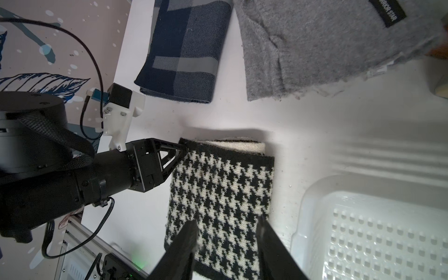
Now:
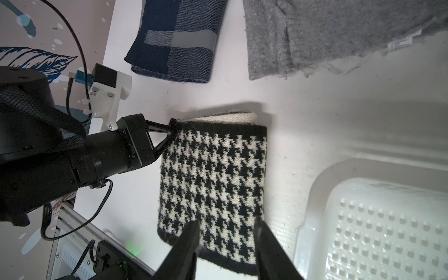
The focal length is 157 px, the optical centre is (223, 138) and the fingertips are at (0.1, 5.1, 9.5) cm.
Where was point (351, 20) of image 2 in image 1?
[333, 53]
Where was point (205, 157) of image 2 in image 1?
[215, 181]
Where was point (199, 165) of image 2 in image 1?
[209, 187]
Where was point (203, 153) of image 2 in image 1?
[214, 177]
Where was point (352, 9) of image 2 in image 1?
[334, 43]
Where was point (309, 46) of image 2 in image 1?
[299, 74]
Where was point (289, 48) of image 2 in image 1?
[281, 75]
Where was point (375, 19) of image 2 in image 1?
[353, 52]
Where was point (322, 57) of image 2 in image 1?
[310, 83]
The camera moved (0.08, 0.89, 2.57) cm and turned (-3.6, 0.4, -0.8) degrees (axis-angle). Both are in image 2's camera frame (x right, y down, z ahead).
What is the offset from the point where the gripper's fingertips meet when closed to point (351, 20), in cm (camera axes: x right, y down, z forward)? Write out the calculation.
In image 1: (333, 53)
Lens distortion: small
Without the rotation = (333, 53) rotated by (3.6, -0.4, 0.8) degrees = (337, 42)
Shift in y = 42 − 20 = 22 px
Pixels from centre = 42 − 138 = -96 px
Depth = (focal length × move down − pixels from centre × move ahead) / shift = (157 × 0.89 − (-96) × 2.57) / 22 = (139.73 − (-246.72)) / 22 = 386.45 / 22 = 17.6 cm
Right of the camera ≈ 14.4 cm
Down from the camera ≈ -12.4 cm
From the fingertips = (right, down, depth) − fingertips = (14.4, -12.4, 17.6) − (0.1, 5.1, 9.5) = (14.3, -17.5, 8.1) cm
If I closed now, would that point be between the fingertips? no
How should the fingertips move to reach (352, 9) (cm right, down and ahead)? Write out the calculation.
In image 1: (334, 43)
Lens distortion: small
Without the rotation = (334, 43) rotated by (3.6, -0.4, 0.8) degrees = (338, 31)
Shift in y = 31 − 9 = 22 px
Pixels from centre = 31 − 138 = -107 px
Depth = (focal length × move down − pixels from centre × move ahead) / shift = (157 × 0.89 − (-107) × 2.57) / 22 = (139.73 − (-274.99)) / 22 = 414.72 / 22 = 18.9 cm
Right of the camera ≈ 15.6 cm
Down from the camera ≈ -14.6 cm
From the fingertips = (right, down, depth) − fingertips = (15.6, -14.6, 18.9) − (0.1, 5.1, 9.5) = (15.5, -19.7, 9.4) cm
If I closed now, would that point be between the fingertips? no
